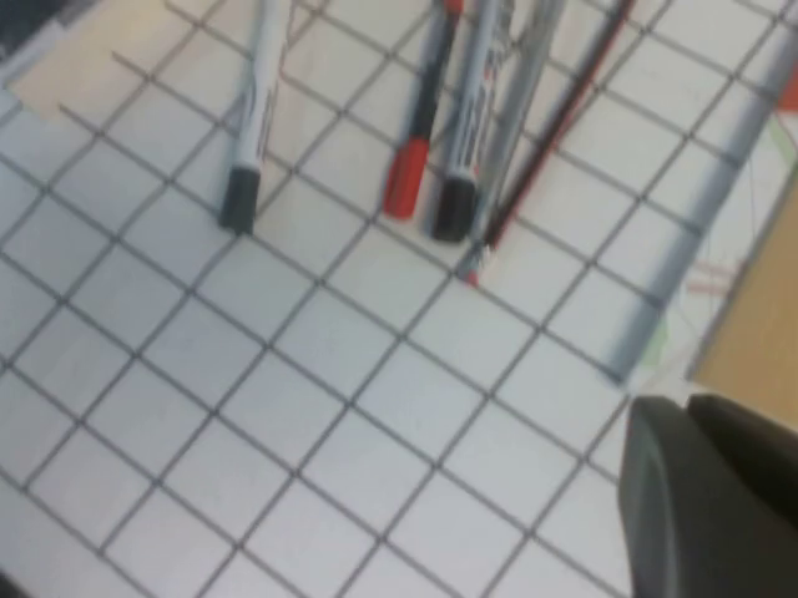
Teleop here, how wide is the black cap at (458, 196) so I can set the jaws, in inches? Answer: About 0.7 in
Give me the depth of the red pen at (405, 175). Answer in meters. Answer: About 0.360 m
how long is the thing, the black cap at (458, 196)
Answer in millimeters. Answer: About 31 mm
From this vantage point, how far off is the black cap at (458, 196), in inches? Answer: About 13.8 in
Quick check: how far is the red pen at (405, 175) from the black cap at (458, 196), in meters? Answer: About 0.028 m
